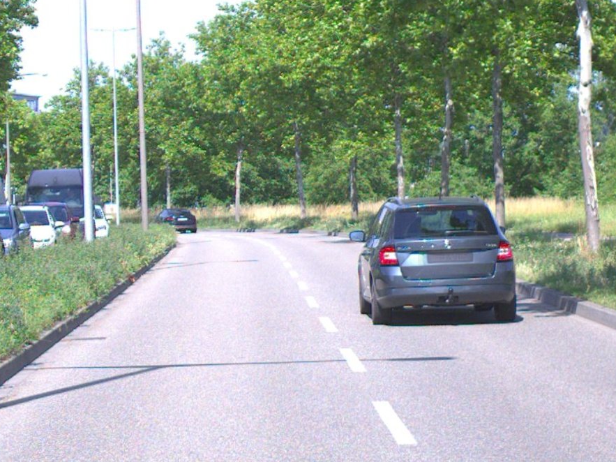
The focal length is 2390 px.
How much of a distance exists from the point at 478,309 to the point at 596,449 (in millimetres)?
14482

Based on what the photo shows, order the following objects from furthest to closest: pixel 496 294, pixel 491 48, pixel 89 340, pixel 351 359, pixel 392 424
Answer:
pixel 491 48 → pixel 496 294 → pixel 89 340 → pixel 351 359 → pixel 392 424

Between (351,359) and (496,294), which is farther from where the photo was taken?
(496,294)

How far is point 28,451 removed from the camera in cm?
1405

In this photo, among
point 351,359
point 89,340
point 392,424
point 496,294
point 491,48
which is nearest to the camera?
point 392,424

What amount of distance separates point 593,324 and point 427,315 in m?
2.93

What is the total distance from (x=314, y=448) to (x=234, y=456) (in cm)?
60

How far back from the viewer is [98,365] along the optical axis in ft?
68.9

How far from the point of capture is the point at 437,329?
24772 millimetres

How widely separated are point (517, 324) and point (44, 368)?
7.00 m

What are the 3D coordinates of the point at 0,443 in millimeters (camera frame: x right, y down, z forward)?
(-1901, 1303, 14740)

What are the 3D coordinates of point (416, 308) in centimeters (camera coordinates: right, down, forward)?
(122, 86, 2680)

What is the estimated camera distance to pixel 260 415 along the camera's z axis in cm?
1600

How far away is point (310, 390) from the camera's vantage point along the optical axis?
59.1 ft

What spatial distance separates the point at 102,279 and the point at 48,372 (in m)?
11.6

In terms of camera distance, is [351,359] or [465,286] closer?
[351,359]

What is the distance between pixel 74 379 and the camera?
1938 centimetres

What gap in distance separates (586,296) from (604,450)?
1627cm

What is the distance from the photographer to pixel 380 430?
15.0 m

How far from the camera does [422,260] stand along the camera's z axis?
86.0 feet

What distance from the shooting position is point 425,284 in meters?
26.2

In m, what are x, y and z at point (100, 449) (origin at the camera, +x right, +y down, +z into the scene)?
(-1.23, 1.28, 14.08)

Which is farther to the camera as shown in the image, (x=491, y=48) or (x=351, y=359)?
(x=491, y=48)
